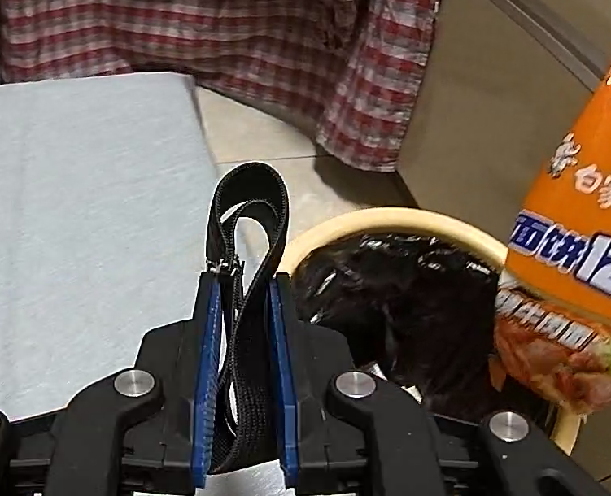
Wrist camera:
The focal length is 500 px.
The distance from the camera to the spot at (456, 375) is 511 mm.
Between the spot at (351, 34) and the spot at (292, 367), the distance is 697 mm.
Of the two, the spot at (124, 120) and the spot at (281, 320), the one nearest the camera is the spot at (281, 320).
The difference in camera distance, the spot at (443, 407) minus the spot at (85, 312), is 242 mm.
Out of the spot at (351, 34) and the spot at (292, 367), the one further from the camera is the spot at (351, 34).
